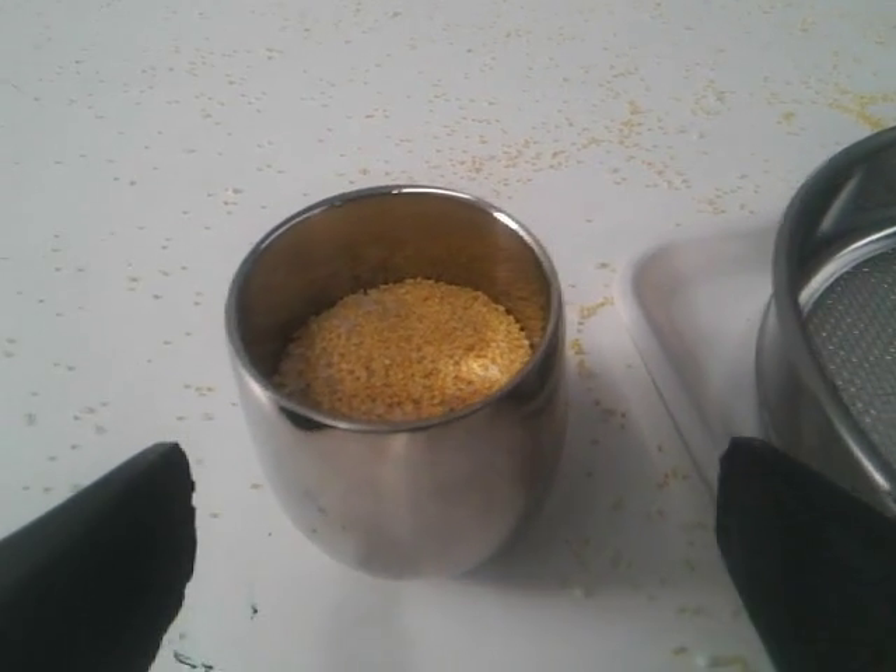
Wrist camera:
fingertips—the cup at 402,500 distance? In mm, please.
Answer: 15 mm
